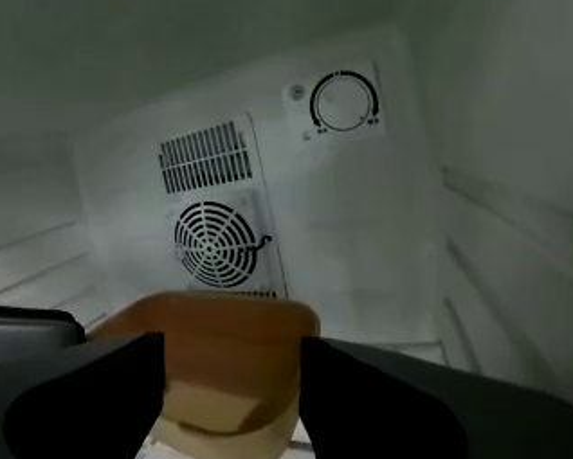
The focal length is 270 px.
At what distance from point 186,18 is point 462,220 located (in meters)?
0.172

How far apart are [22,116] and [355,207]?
0.260m

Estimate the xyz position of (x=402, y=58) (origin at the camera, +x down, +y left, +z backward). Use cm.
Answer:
(-10.5, -7.8, -15.3)

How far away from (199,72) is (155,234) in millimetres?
160

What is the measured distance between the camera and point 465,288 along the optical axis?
138 mm

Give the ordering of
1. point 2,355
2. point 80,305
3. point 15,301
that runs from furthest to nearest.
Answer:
point 80,305, point 15,301, point 2,355

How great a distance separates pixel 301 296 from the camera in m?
0.229

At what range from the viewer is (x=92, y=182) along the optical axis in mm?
249

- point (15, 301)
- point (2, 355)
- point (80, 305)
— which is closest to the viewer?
point (2, 355)

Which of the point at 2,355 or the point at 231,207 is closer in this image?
the point at 2,355

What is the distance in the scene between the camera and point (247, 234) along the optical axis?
8.32 inches

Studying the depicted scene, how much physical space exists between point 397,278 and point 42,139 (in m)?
0.349

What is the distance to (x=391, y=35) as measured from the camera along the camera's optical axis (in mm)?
149

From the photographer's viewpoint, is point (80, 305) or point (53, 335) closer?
point (53, 335)

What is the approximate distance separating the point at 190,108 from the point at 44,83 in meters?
0.113

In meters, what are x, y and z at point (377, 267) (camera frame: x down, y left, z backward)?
(0.028, -0.067, -0.203)

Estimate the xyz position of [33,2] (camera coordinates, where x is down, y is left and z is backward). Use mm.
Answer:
(-82, 86, -51)

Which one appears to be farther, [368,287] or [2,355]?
[368,287]

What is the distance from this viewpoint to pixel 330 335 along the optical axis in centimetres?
23.2

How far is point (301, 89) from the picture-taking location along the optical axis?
17.7 centimetres

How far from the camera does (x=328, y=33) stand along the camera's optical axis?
0.154 metres

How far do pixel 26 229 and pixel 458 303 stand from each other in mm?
360

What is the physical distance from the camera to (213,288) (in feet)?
0.784
